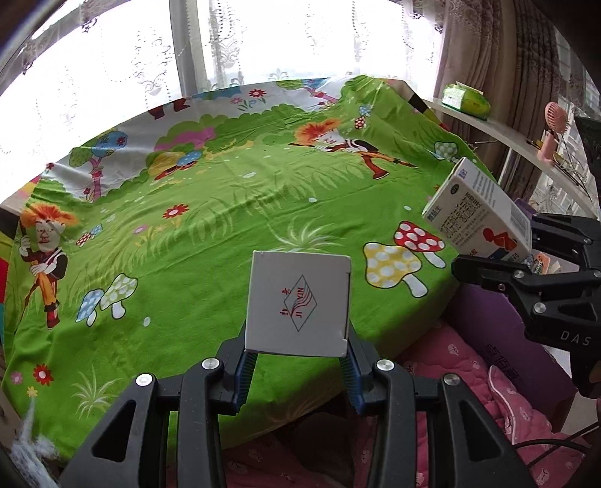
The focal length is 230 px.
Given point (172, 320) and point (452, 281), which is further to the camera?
point (452, 281)

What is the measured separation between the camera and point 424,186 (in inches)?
12.05

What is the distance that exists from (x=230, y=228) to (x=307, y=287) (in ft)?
0.625

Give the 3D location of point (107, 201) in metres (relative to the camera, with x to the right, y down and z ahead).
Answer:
(-0.378, -0.115, 0.340)

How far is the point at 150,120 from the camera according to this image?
0.402 metres

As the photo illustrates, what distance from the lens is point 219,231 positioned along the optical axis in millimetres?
251

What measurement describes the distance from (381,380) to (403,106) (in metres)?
0.517

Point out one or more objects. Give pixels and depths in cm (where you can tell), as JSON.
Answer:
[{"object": "small white square box", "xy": [298, 302], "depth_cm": 8.4}, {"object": "white shelf", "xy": [499, 129]}]

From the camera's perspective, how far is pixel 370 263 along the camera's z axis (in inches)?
8.34

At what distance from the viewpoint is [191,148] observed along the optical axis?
0.434 m

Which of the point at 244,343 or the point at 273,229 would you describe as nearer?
the point at 244,343

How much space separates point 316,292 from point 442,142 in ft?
1.534

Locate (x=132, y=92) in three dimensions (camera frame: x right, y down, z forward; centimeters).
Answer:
(-41.6, -42.3, 35.5)

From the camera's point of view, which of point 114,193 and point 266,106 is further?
point 266,106

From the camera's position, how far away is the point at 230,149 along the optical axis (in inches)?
16.82

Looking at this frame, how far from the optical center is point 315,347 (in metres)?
0.080

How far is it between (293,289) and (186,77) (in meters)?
0.656

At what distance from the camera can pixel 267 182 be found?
0.320 metres
